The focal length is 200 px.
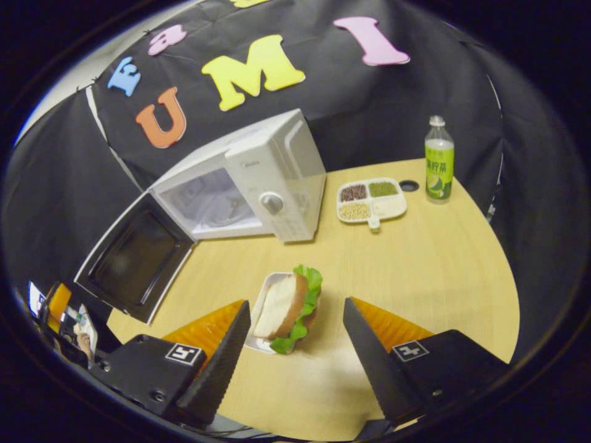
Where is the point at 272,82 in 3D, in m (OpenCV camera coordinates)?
(-0.075, -0.562, 0.533)

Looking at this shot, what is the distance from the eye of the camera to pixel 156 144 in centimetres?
77.4

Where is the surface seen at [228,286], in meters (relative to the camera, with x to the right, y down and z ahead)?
(-0.147, 0.161, 0.394)

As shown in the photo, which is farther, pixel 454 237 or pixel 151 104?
pixel 151 104

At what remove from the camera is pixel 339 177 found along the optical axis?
59.1 cm

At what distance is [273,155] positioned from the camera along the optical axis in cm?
28.8

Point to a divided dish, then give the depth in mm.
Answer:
[371,199], 441 mm

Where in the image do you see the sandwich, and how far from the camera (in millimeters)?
[289, 307], 184 millimeters

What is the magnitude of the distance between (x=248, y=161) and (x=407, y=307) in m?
0.353

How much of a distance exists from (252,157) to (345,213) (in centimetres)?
25.0

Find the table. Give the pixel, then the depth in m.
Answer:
(434, 258), 0.273 m

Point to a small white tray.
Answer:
[263,301]

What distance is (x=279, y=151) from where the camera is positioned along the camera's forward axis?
31.1 centimetres

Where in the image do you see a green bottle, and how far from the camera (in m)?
(439, 161), 0.287 m

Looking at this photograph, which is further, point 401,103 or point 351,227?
point 401,103

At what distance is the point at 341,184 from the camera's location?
21.80 inches

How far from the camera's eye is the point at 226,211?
1.866 feet

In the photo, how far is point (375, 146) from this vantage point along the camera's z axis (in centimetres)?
63.6

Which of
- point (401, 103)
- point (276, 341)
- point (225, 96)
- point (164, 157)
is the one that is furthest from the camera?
point (164, 157)

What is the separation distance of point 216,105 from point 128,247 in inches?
26.08

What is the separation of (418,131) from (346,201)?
1.485ft

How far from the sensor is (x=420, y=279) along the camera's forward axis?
259mm
